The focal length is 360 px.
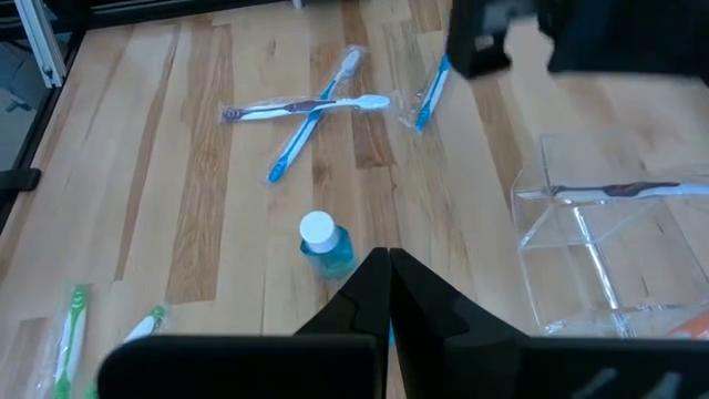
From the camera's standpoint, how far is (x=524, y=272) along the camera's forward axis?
0.292 m

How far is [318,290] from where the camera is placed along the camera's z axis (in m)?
0.301

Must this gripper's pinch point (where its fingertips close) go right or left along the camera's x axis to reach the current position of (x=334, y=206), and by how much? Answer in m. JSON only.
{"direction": "left", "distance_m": 0.030}

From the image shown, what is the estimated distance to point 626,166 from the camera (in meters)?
0.326

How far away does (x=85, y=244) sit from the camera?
34.4 centimetres

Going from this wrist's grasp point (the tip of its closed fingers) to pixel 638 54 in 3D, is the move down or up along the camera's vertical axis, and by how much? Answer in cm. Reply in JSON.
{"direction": "up", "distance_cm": 7.9}

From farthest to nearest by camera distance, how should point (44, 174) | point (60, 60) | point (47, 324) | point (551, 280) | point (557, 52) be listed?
point (60, 60), point (44, 174), point (47, 324), point (551, 280), point (557, 52)

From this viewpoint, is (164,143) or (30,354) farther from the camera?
(164,143)

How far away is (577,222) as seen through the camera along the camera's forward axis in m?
0.306

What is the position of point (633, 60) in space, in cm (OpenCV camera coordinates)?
(11.7, -5.9, 14.9)

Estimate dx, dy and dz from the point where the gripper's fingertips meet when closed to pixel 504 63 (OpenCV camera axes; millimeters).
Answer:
(62, -85, 63)

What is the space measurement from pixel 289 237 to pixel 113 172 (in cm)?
21.6

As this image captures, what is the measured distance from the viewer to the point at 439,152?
1.158 feet

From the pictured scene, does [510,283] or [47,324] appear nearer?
[510,283]

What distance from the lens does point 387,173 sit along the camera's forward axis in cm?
34.7

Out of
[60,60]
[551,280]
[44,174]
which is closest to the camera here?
[551,280]

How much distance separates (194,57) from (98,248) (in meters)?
0.259

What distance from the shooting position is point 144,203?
35.9 cm

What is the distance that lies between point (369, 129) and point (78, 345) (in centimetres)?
32.3

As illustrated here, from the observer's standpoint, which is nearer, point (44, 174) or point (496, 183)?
point (496, 183)

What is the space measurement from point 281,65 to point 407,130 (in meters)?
0.179

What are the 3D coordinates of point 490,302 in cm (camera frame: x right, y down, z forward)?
(10.8, 8.0, 28.4)

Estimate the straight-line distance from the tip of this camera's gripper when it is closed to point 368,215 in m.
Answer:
0.220

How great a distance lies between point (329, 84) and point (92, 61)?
334 millimetres

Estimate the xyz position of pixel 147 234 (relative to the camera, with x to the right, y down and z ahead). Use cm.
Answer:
(-19.8, 3.2, 34.2)

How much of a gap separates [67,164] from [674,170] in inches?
23.99

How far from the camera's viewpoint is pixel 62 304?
1.041 ft
